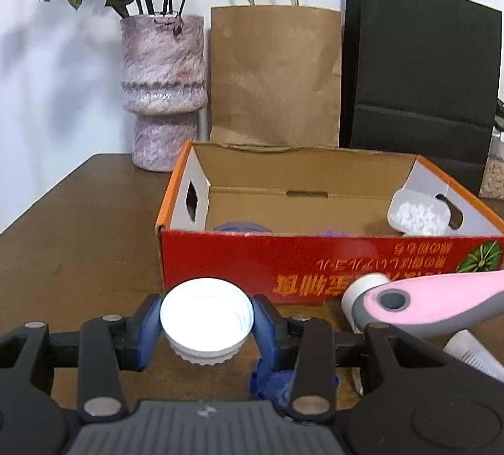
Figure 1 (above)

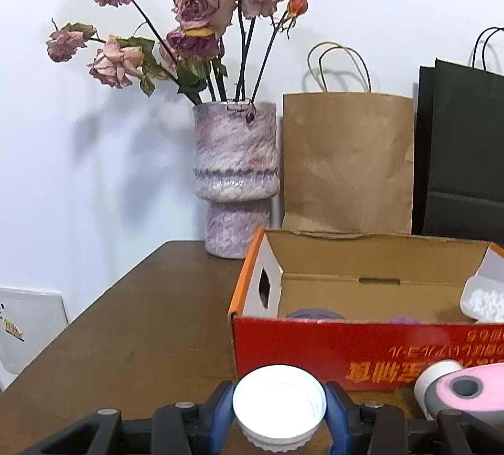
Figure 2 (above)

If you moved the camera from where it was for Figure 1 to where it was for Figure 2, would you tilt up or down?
Up.
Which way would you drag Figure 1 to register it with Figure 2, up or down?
Down.
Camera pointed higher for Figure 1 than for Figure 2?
No.
